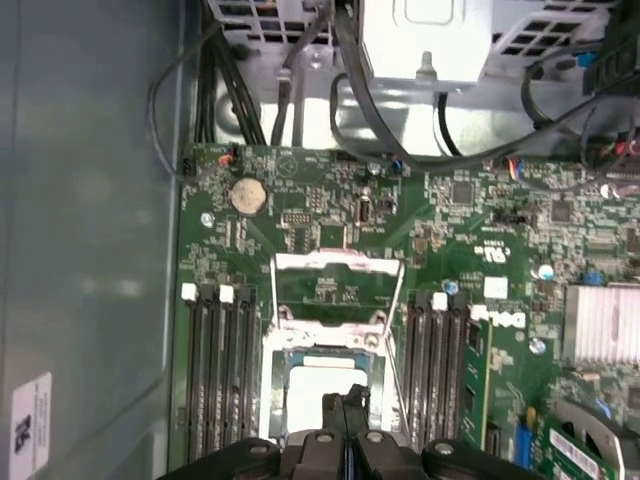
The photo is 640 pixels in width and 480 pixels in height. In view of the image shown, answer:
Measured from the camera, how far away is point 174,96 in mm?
216

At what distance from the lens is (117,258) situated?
0.168 m

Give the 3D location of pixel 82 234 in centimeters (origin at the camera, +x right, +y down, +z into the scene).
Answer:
(-8.6, -0.4, 14.3)

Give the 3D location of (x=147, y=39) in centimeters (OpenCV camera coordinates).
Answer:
(-8.0, -9.6, 18.3)

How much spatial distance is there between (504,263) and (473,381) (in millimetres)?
70

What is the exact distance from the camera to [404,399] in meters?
0.229

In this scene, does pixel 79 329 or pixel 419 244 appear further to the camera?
pixel 419 244

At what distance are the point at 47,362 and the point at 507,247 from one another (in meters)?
0.226

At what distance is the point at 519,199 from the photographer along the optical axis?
0.229 meters

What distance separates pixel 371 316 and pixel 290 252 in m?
0.060

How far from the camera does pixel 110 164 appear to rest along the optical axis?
0.159m

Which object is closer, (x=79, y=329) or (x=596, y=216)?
(x=79, y=329)

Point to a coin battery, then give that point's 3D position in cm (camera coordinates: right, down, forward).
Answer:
(249, 196), at (-3.9, -2.8, 22.4)

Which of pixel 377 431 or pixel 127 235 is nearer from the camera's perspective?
pixel 377 431

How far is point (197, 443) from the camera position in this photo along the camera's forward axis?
22.9 centimetres

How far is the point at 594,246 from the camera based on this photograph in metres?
0.229

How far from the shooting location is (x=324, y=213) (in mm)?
230

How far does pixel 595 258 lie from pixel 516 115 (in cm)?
9.7
